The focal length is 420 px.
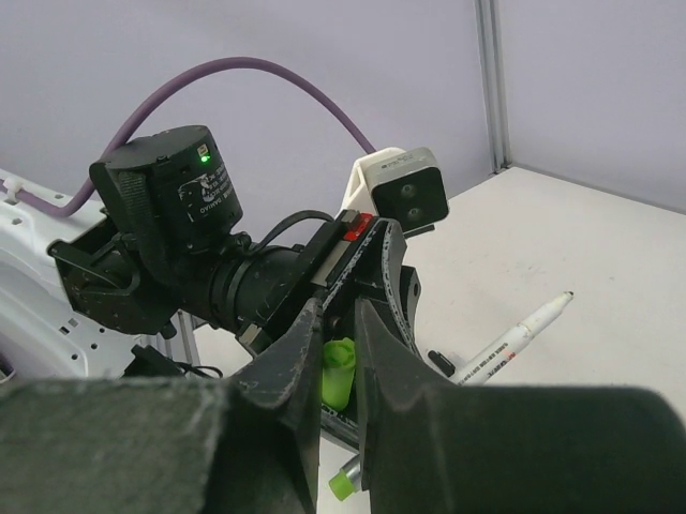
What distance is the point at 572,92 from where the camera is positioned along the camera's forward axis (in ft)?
2.265

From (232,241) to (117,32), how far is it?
0.492 metres

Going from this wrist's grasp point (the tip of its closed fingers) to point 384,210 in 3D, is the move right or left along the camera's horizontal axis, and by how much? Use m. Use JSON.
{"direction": "right", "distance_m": 0.024}

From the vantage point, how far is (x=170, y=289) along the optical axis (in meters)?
0.256

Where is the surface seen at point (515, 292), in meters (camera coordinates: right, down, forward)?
(0.229, 0.044, 0.559)

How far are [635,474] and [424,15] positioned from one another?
83.0 cm

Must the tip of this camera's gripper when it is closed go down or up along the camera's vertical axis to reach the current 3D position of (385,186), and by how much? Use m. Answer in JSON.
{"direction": "up", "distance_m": 0.058}

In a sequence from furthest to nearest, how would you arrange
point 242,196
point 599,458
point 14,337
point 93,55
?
point 242,196, point 93,55, point 14,337, point 599,458

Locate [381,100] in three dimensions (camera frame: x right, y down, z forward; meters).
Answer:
(0.066, -0.290, 0.754)

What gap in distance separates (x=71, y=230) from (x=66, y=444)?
0.968ft

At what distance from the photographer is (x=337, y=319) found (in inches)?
7.37

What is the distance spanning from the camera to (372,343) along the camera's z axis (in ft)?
0.336

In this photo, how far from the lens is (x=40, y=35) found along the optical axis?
0.523 metres

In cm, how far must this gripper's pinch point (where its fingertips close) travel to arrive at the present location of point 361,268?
5.3

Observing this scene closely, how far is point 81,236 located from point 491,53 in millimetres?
780

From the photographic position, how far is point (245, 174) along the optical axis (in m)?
0.710

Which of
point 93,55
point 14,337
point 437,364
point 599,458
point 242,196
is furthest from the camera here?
point 242,196

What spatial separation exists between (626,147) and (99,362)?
77.3 centimetres

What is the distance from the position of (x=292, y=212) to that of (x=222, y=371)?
1.037 ft

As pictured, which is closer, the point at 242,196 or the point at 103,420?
the point at 103,420

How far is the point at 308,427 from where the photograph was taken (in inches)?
3.31

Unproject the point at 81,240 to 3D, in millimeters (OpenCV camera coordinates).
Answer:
(-171, -13, 269)

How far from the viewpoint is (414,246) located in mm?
716

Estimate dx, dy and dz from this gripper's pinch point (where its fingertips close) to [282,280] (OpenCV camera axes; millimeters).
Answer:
(-28, -8, 46)

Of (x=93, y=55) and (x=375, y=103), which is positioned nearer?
(x=93, y=55)

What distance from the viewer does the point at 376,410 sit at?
70mm
